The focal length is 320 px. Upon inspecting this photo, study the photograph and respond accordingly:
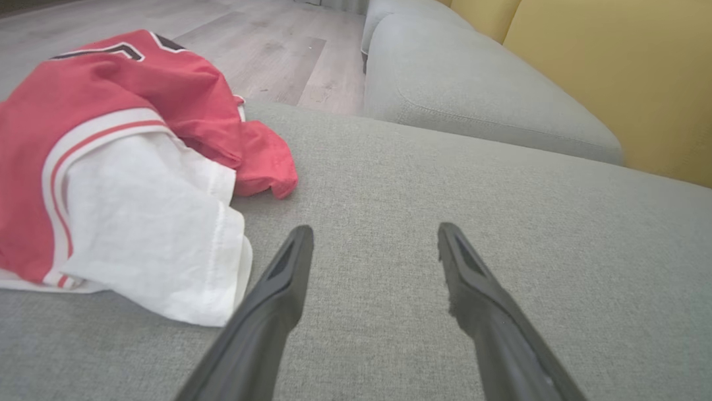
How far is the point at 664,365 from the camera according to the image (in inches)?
7.77

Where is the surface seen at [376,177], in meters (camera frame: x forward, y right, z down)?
(0.310, 0.020, -0.023)

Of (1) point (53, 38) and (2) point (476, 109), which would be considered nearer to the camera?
(2) point (476, 109)

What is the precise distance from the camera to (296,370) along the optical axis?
6.67 inches

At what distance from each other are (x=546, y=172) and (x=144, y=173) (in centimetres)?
40.7

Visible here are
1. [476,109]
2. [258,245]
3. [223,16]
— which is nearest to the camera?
[258,245]

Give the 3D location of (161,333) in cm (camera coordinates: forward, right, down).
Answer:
(17.4, -10.4, 7.1)

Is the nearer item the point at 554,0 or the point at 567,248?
the point at 567,248

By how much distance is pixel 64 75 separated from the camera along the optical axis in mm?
190

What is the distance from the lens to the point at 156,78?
0.222 metres

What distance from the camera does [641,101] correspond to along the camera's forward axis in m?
0.709

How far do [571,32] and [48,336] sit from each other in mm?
1368

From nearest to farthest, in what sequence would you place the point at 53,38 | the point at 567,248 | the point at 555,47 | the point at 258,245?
the point at 258,245 → the point at 567,248 → the point at 555,47 → the point at 53,38

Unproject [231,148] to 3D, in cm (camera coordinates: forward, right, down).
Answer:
(24.2, -9.2, -3.8)

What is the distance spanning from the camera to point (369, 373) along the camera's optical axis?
0.567 ft

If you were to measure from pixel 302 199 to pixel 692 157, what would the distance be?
818 mm

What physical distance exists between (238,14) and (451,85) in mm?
2281

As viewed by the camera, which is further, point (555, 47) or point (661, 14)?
point (555, 47)

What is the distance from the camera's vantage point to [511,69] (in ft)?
2.966

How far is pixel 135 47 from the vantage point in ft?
0.859

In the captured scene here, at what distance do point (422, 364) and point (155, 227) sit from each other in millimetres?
166

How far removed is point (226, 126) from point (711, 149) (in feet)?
2.892

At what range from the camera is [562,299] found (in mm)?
226
